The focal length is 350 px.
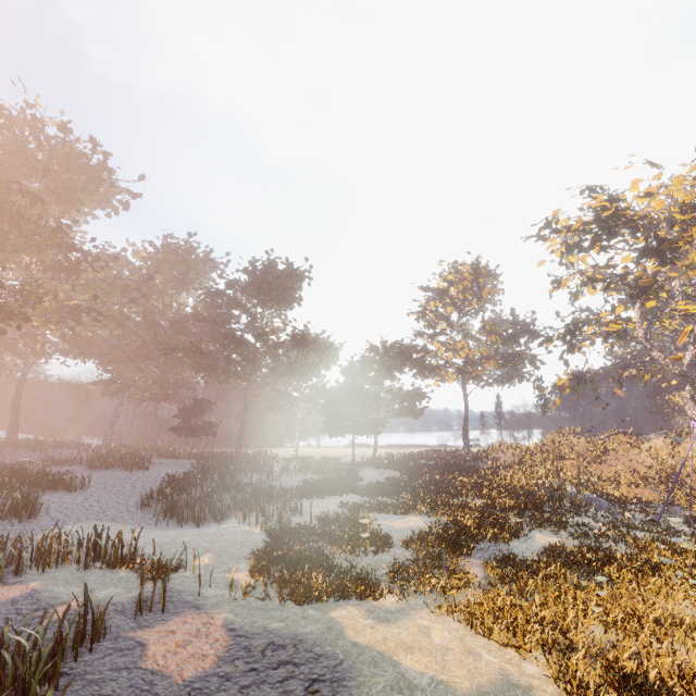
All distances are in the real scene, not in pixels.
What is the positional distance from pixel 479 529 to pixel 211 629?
11965mm

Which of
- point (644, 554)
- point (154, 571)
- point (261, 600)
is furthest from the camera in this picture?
point (644, 554)

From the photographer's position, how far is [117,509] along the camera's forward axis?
68.8ft

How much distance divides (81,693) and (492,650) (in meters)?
8.20

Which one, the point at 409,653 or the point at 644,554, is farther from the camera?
the point at 644,554

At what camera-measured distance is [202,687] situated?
6527 millimetres

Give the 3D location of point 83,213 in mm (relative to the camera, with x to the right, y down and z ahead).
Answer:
(-32173, -16318, 42281)

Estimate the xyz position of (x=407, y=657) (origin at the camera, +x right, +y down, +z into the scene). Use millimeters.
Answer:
(1269, 6626, 7453)

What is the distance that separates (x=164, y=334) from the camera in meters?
49.8

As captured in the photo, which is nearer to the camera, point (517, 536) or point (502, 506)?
point (517, 536)

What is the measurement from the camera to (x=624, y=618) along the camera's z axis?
28.8 feet

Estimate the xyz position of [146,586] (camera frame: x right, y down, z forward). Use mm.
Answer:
(-6050, 7159, 10438)

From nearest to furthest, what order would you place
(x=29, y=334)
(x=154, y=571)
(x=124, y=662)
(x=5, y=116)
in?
(x=124, y=662)
(x=154, y=571)
(x=5, y=116)
(x=29, y=334)

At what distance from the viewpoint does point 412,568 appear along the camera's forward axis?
1184 centimetres

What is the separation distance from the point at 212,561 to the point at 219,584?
194cm

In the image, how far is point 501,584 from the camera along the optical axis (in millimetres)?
10750

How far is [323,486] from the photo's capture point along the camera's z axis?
25.5 meters

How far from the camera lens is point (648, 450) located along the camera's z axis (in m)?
31.9

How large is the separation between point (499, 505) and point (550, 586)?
381 inches

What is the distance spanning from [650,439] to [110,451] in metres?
61.8

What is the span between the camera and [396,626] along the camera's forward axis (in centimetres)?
859

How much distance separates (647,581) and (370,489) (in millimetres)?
16314

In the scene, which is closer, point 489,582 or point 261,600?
point 261,600
